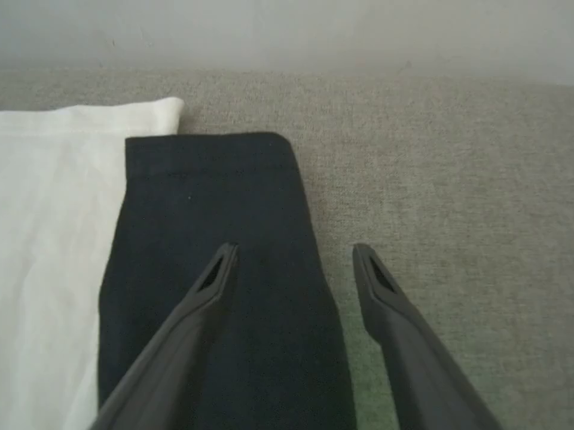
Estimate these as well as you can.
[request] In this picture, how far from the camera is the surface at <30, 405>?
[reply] about 11.0cm
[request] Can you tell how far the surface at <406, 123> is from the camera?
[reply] about 18.2cm
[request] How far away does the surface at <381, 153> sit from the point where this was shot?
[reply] about 17.1cm
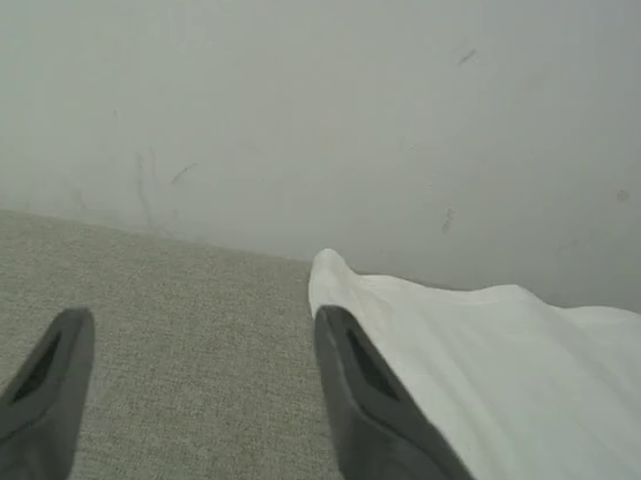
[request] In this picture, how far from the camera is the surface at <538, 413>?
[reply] about 26.3cm
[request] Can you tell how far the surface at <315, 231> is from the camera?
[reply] about 51.9cm
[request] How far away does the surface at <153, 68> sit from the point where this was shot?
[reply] about 44.5cm
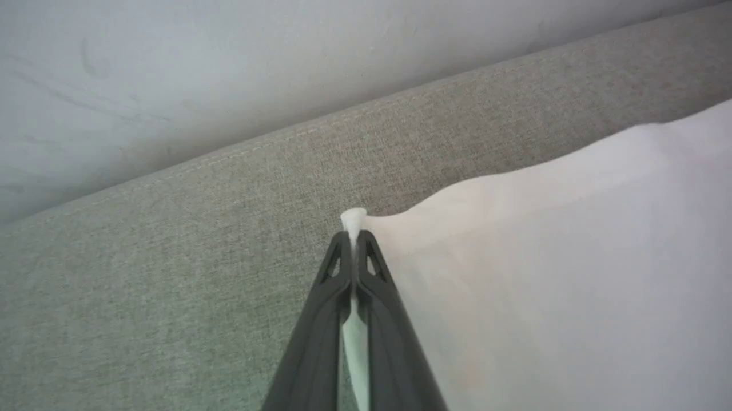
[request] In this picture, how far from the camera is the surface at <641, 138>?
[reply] about 12.0cm
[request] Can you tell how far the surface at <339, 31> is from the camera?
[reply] about 19.5cm
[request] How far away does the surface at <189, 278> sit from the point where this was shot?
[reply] about 12.7cm
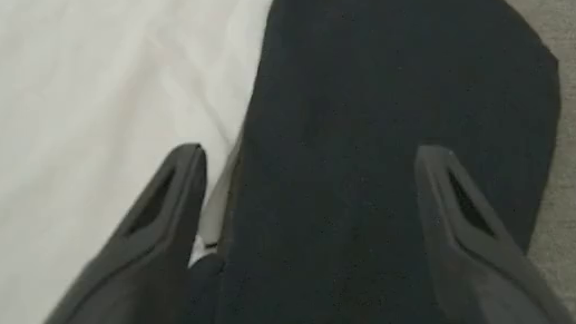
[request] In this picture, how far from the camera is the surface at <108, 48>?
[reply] about 23.0cm
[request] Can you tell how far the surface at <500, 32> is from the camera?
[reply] about 21.1cm
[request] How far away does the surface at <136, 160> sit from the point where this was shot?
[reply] about 19.4cm
